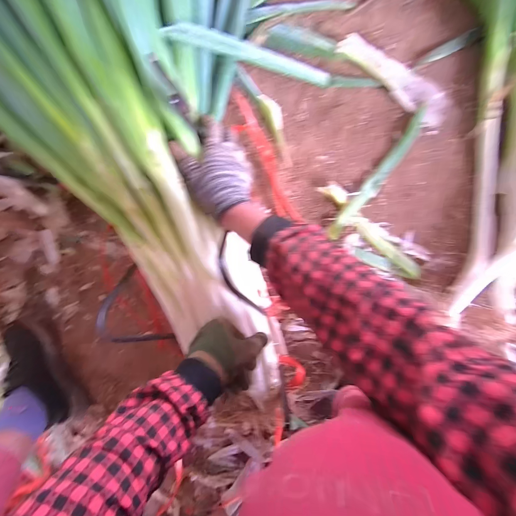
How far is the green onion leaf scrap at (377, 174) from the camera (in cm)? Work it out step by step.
Edge pixels: (425, 113), (331, 237)
Physical size ≈ 26.8 cm
Apparent size = sqrt((425 - 331)^2 + (237 - 113)^2) = 156 px
Focal length ≈ 240 px
Depth = focal length * physical size / apparent size = 240 * 26.8 / 156 = 41.2 cm
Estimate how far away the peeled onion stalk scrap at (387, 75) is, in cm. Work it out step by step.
Edge pixels: (347, 34), (444, 119)
Physical size ≈ 21.3 cm
Apparent size = sqrt((444 - 347)^2 + (119 - 34)^2) = 129 px
Depth = focal length * physical size / apparent size = 240 * 21.3 / 129 = 39.6 cm
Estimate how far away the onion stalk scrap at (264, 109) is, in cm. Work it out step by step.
Edge pixels: (236, 70), (291, 162)
Physical size ≈ 19.1 cm
Apparent size = sqrt((291 - 236)^2 + (162 - 70)^2) = 107 px
Depth = focal length * physical size / apparent size = 240 * 19.1 / 107 = 42.8 cm
